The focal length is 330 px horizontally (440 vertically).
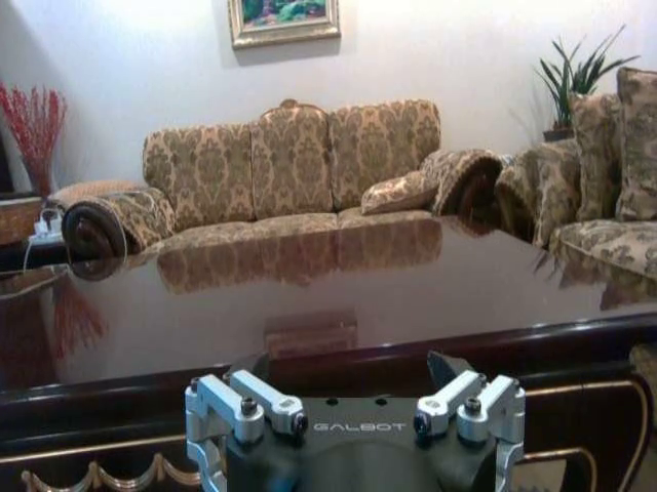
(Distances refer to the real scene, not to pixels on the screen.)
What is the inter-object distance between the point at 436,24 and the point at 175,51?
1937mm

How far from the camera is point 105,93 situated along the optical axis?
248.0 centimetres

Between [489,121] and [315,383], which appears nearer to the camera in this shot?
[315,383]

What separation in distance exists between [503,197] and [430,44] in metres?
1.325

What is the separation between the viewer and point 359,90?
252.3 centimetres

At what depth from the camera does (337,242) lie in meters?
1.180

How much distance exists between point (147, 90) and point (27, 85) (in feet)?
2.841

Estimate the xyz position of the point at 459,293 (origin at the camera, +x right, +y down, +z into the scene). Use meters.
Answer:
(0.265, 0.067, 0.690)

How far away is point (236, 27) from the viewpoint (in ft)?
7.941

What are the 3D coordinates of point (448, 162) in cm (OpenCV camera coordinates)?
(62.6, -35.6, 179.2)

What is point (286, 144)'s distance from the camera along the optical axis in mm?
2269

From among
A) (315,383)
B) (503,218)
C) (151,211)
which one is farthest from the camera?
(151,211)

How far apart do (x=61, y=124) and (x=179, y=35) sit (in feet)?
3.390

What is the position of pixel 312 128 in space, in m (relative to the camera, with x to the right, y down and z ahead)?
(-0.129, -0.624, 2.277)

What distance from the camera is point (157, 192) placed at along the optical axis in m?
2.229

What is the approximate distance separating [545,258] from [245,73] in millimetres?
2269

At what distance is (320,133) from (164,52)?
126.8 cm

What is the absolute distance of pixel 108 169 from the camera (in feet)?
8.399

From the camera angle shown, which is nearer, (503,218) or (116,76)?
(503,218)

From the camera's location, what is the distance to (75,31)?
7.915 feet

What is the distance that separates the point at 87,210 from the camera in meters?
1.703

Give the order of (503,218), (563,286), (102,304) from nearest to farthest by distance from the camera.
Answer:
(563,286) → (102,304) → (503,218)

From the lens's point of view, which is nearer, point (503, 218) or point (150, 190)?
point (503, 218)
